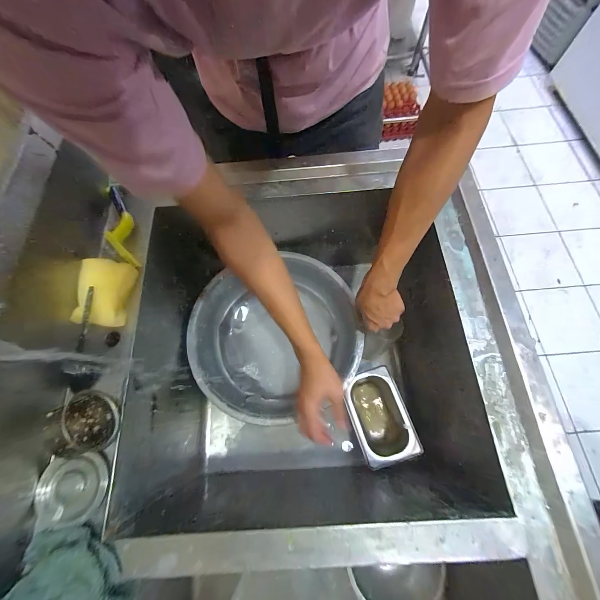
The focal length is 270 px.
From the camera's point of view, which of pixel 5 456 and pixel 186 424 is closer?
pixel 5 456

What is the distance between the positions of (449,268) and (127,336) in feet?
1.698

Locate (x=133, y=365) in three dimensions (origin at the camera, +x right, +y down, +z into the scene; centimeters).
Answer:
(-25.8, 10.2, 41.4)

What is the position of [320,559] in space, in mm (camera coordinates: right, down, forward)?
(24, 296, 305)

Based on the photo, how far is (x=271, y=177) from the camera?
509 mm

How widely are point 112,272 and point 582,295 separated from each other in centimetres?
193.2

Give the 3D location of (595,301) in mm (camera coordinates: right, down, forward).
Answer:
(1453, 7, 1312)

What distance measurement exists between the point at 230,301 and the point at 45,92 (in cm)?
51.8

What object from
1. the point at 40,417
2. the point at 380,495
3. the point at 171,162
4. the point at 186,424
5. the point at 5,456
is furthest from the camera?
the point at 186,424

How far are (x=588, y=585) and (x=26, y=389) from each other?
0.677 meters

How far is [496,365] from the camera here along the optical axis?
373 mm

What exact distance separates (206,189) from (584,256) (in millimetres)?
2142

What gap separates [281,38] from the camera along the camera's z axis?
11.04 inches

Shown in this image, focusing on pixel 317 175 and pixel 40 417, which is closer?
pixel 40 417

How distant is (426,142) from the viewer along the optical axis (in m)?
0.323

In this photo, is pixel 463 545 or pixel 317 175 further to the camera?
pixel 317 175

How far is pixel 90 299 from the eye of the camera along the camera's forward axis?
39.8 cm

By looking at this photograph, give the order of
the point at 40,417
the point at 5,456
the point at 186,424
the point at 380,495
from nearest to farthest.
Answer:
the point at 5,456 → the point at 40,417 → the point at 380,495 → the point at 186,424

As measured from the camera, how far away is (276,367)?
2.270 ft

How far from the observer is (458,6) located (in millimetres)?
217

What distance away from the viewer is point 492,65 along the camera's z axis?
23.2 centimetres

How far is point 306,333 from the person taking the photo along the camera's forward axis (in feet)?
1.387

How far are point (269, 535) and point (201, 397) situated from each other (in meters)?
0.376
